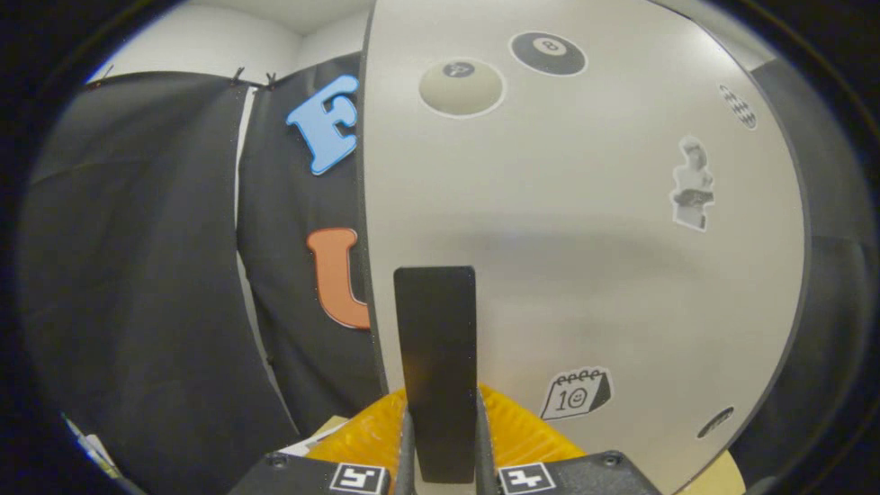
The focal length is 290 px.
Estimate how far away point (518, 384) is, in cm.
15.2
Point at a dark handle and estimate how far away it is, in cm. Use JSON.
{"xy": [436, 354], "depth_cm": 11.3}
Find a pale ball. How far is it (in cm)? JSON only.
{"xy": [461, 87], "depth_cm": 12.5}
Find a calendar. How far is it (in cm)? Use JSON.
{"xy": [575, 391], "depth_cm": 15.0}
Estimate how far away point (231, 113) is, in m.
0.686
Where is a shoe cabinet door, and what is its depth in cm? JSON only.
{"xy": [575, 245], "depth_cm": 13.4}
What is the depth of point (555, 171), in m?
0.128
